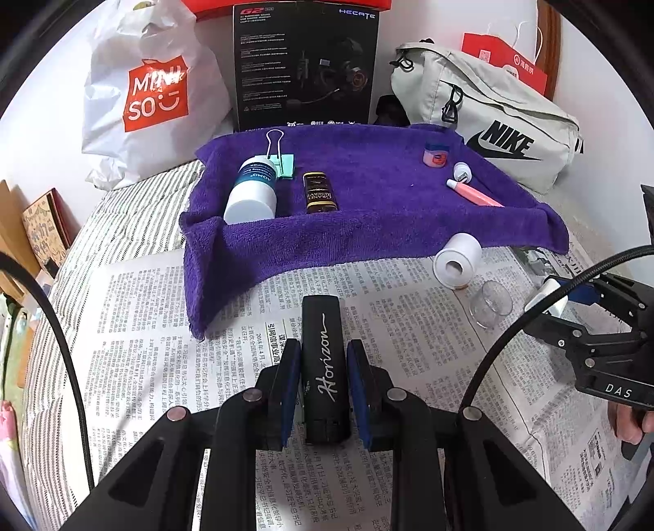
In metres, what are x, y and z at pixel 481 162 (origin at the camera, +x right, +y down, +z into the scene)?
(0.212, -0.162, 0.257)

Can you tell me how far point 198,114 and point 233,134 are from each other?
6.3cm

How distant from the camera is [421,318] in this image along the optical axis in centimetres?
14.2

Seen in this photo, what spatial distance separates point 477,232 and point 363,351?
141 millimetres

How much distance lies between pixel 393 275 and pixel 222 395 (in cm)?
12.7

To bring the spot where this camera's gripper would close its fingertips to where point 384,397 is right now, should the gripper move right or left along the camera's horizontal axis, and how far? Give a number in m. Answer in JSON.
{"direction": "right", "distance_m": 0.021}

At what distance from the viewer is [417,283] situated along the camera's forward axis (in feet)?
0.525

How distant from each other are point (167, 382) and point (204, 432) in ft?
0.212

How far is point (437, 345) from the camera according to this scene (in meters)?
0.131

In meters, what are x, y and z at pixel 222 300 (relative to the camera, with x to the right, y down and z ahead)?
(-0.059, 0.009, 0.138)

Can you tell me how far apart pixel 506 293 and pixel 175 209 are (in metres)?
0.307

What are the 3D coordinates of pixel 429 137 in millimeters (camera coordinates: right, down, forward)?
(156, -215, 297)

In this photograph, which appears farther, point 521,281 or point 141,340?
point 521,281

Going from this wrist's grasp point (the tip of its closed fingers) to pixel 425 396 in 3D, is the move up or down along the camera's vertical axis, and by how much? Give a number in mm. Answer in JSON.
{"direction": "down", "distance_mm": 22}

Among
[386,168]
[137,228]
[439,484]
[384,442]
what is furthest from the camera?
[386,168]

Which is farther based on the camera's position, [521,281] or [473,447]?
[521,281]

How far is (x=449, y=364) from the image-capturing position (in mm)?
123

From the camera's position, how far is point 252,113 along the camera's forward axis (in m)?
0.300

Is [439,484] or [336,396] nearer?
[439,484]

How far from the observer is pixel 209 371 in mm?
117

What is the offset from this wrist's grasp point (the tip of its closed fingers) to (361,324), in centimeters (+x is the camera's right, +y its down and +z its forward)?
(2.2, -1.2, 0.9)

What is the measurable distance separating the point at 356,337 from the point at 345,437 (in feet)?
0.182

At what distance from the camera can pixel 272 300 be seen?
148mm

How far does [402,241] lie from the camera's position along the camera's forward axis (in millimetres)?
161

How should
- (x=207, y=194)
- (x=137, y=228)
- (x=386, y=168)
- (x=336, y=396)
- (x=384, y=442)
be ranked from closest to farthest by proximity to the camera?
(x=384, y=442) → (x=336, y=396) → (x=207, y=194) → (x=137, y=228) → (x=386, y=168)

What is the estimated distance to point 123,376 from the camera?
10.5cm

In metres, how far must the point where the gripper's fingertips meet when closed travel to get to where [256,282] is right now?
0.060
